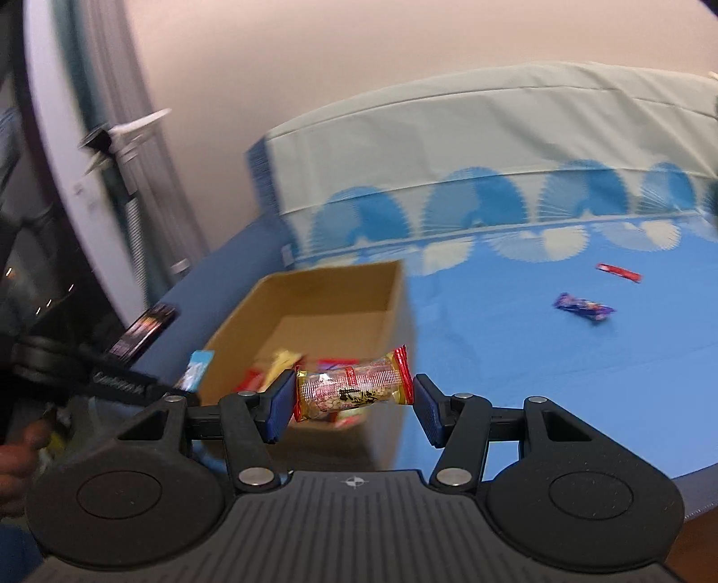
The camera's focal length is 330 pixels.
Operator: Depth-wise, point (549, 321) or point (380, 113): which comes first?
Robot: Point (549, 321) is nearer.
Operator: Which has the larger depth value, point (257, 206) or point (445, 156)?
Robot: That would be point (257, 206).
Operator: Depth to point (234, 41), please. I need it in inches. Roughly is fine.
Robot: About 31 inches.
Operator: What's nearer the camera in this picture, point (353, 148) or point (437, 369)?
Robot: Pretty sure it's point (437, 369).
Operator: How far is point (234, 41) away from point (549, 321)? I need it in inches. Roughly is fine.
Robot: approx 46 inches
